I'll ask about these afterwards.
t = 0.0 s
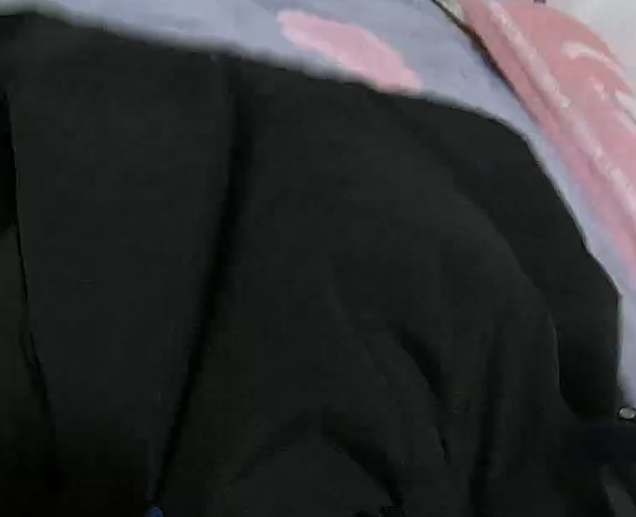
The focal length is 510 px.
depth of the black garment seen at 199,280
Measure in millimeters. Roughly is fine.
121
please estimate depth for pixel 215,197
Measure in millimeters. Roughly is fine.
134
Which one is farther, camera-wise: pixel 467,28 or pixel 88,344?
pixel 467,28
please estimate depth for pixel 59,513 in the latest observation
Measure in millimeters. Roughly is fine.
87
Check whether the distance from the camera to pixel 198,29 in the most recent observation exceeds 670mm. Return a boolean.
false
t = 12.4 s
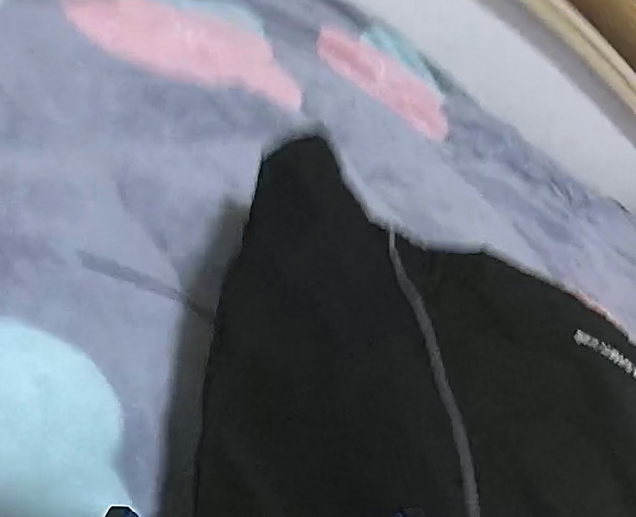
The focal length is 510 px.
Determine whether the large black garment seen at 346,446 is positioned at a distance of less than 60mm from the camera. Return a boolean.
false
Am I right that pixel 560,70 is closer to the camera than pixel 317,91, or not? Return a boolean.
false
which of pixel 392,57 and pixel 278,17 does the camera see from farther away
pixel 392,57
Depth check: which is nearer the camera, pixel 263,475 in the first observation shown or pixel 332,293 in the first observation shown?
pixel 263,475 in the first observation shown
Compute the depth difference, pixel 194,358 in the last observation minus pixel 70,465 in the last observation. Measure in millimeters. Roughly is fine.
66
